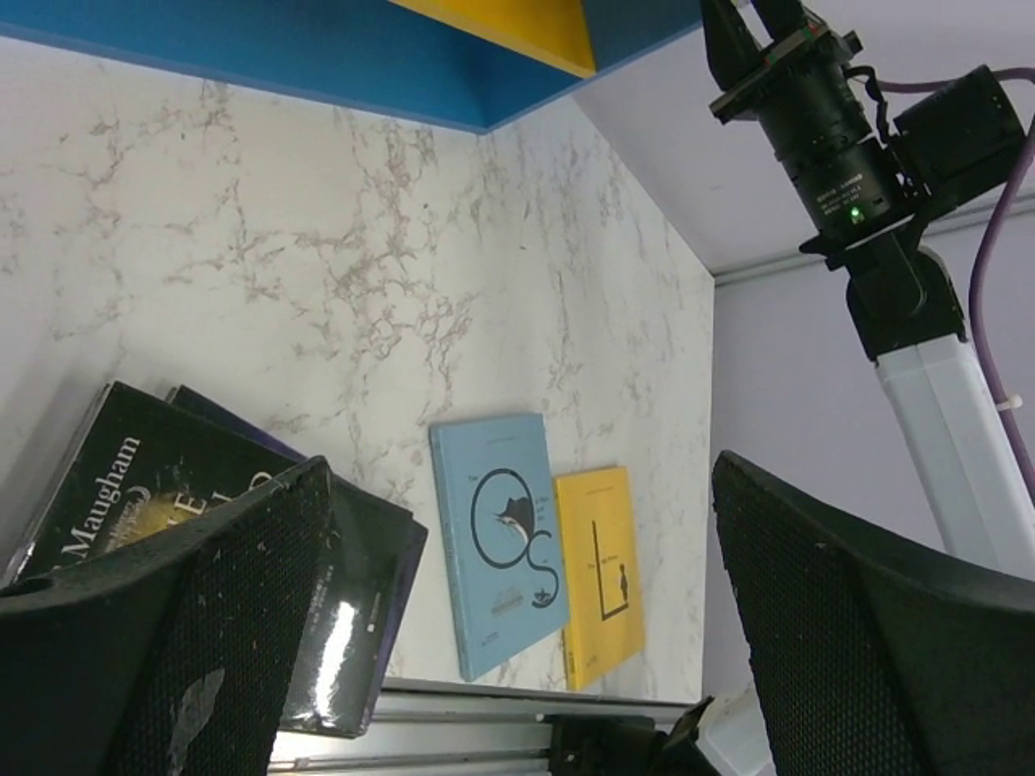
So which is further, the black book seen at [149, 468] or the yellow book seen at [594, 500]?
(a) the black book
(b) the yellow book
b
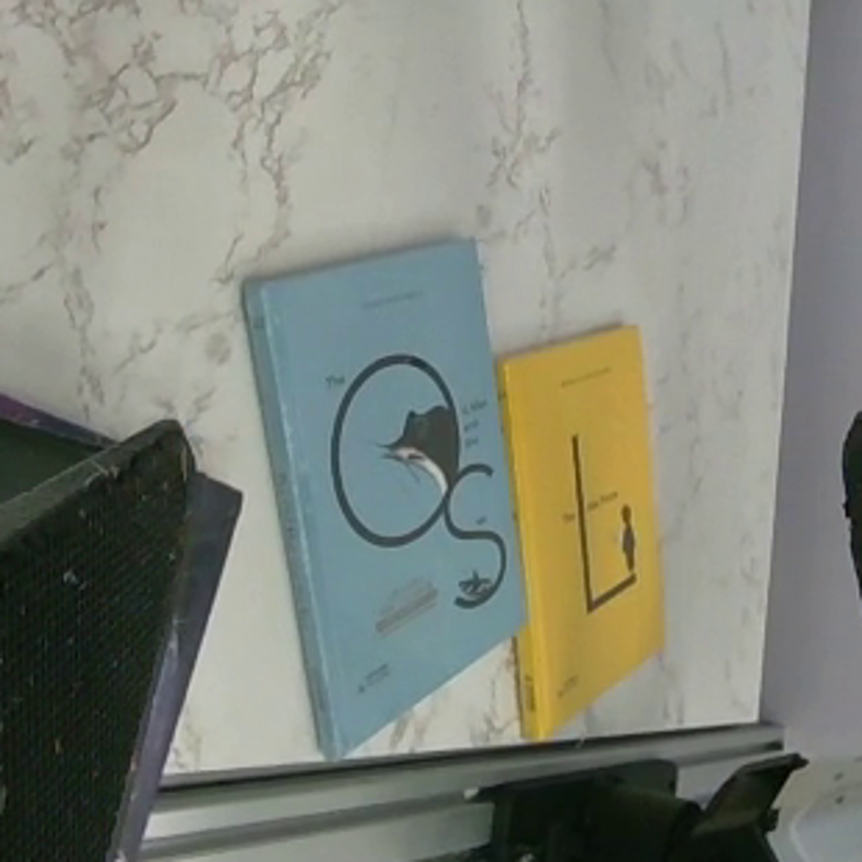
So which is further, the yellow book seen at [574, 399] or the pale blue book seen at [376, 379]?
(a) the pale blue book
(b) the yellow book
b
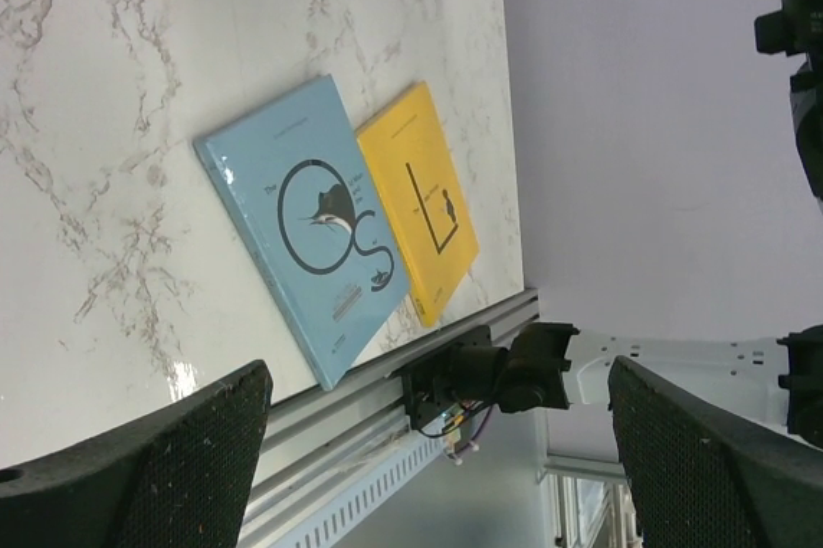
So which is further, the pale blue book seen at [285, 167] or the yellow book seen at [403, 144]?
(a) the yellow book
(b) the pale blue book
a
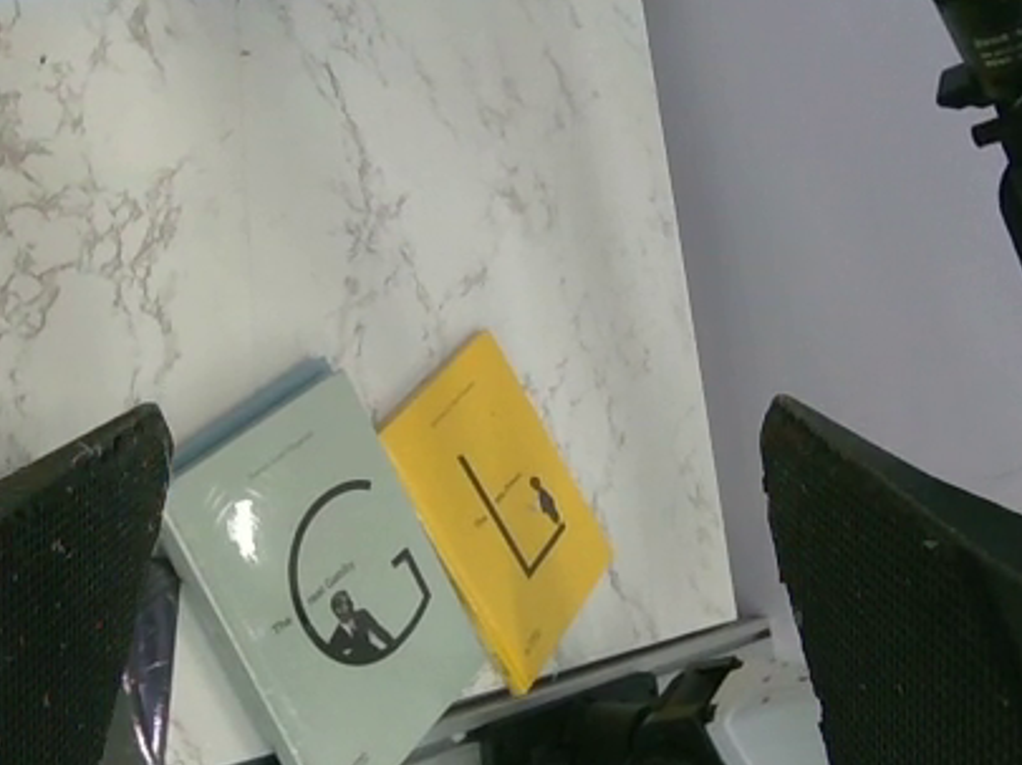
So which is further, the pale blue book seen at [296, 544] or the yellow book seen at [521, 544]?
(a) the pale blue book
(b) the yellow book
b
